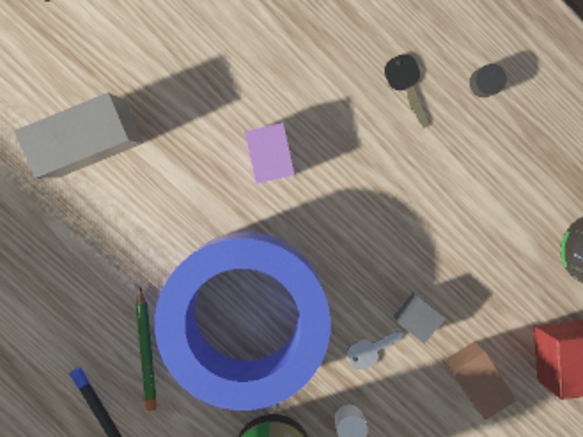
camera to the pen seen at column 146, row 352 distance pls
a: 0.456 m b: 0.324 m
Answer: a
Find the distance between the cap seen at column 349, row 425 and the camera.
a: 1.370 m b: 0.447 m c: 0.783 m d: 2.397 m
Answer: b
If I'm looking through this camera, how far away is the key seen at column 369, row 351?
a: 0.266 m b: 1.395 m c: 0.803 m d: 0.462 m
Answer: d
